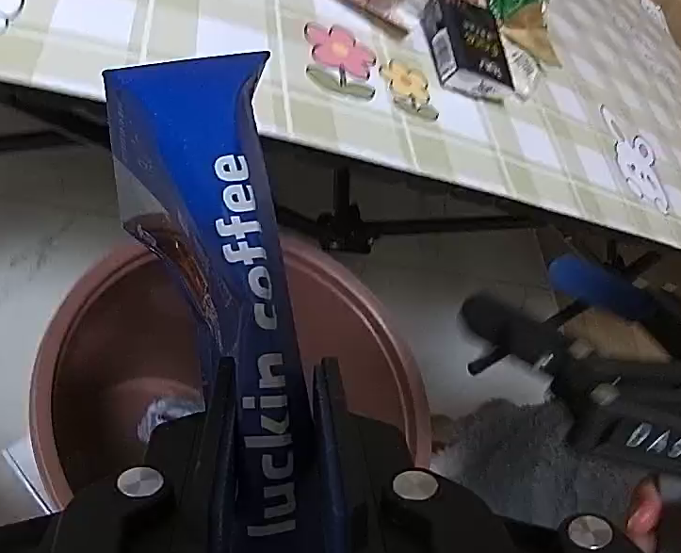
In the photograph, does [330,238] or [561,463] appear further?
[330,238]

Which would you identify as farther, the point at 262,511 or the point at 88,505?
the point at 262,511

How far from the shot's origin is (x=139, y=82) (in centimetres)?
11.8

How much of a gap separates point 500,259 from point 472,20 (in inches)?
31.15

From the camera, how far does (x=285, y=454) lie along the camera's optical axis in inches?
4.26

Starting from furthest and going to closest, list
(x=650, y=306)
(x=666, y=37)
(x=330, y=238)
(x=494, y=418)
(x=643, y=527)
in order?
(x=666, y=37)
(x=494, y=418)
(x=330, y=238)
(x=650, y=306)
(x=643, y=527)

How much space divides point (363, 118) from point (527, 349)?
138 millimetres

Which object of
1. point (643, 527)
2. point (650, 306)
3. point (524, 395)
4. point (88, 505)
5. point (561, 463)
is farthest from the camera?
point (524, 395)

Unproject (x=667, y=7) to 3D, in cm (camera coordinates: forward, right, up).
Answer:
(86.9, 62.5, 47.5)

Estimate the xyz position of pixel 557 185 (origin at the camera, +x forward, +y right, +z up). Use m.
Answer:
(0.333, 0.133, 0.053)

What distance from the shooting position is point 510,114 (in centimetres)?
34.4

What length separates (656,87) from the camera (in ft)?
1.87

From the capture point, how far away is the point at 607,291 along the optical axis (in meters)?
0.27

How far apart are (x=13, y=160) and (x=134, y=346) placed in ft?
1.27

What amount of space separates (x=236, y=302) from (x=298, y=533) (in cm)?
4.7

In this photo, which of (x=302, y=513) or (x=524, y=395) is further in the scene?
(x=524, y=395)

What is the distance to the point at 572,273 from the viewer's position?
283 millimetres

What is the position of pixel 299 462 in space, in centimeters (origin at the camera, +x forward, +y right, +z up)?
(10.9, -0.7, -3.6)

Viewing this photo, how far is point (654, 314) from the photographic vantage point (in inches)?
9.84

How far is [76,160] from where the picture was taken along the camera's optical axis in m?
0.73

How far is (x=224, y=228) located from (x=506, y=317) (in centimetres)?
12.1

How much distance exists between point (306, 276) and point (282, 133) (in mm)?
195

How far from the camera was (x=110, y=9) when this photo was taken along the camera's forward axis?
222mm
